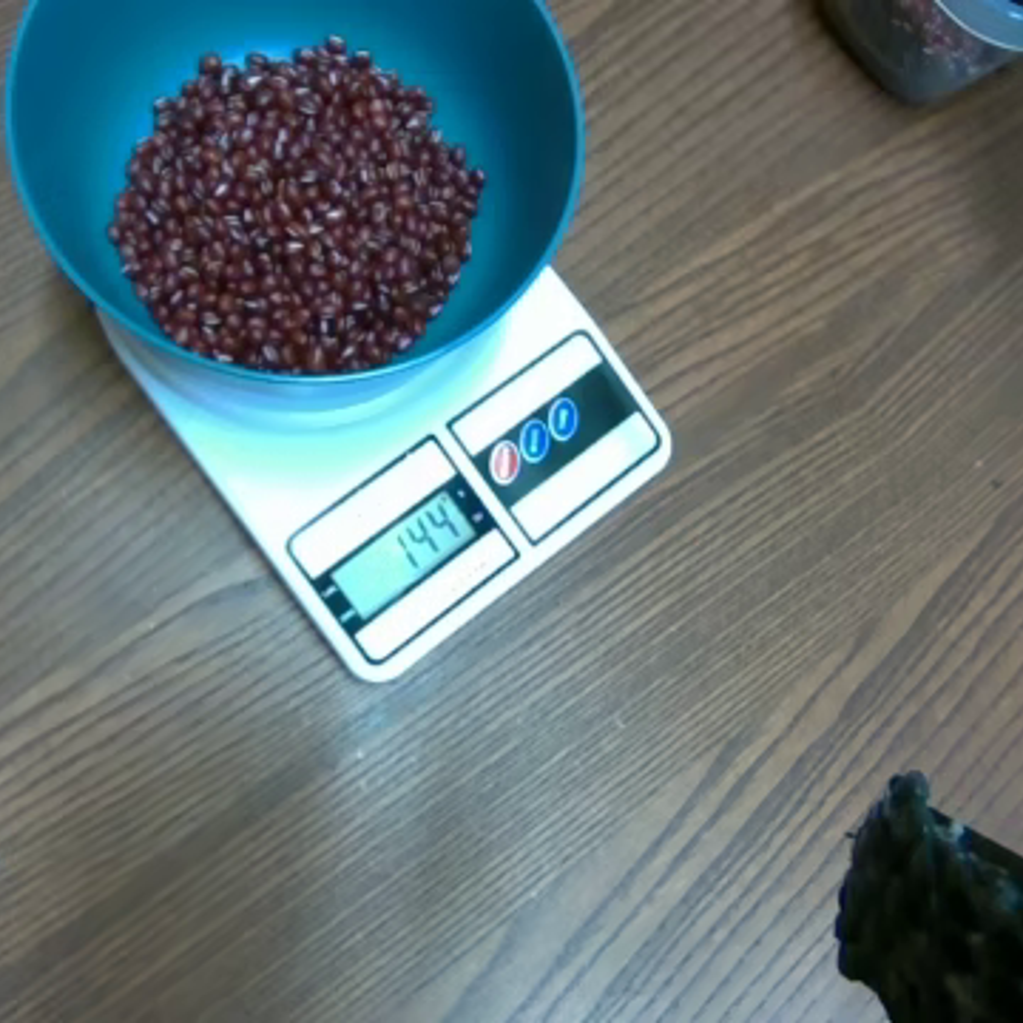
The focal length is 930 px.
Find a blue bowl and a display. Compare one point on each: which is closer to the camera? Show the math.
Blue bowl: pixel (106, 55), depth ≈ 29.2 cm
Display: pixel (436, 529), depth ≈ 33.4 cm
Depths: 29.2 < 33.4
Closer to the camera: blue bowl
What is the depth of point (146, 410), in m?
0.346
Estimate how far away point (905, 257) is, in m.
0.405
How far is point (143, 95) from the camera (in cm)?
31.4
